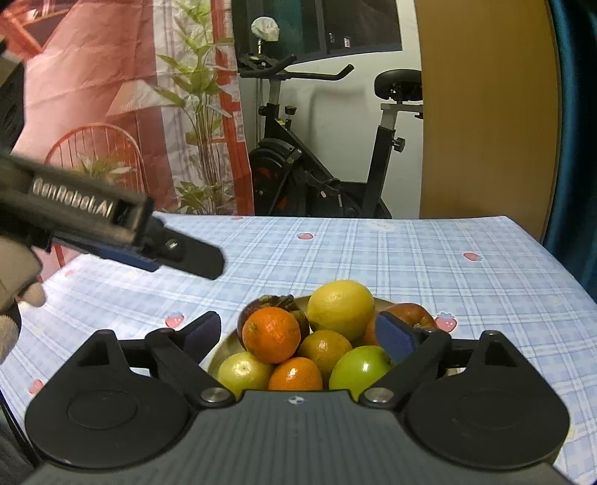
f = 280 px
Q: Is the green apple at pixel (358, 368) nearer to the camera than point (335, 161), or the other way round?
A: the green apple at pixel (358, 368)
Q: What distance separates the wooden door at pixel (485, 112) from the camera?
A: 396 mm
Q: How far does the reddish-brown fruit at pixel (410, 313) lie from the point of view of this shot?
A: 175 mm
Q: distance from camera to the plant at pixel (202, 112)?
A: 971 mm
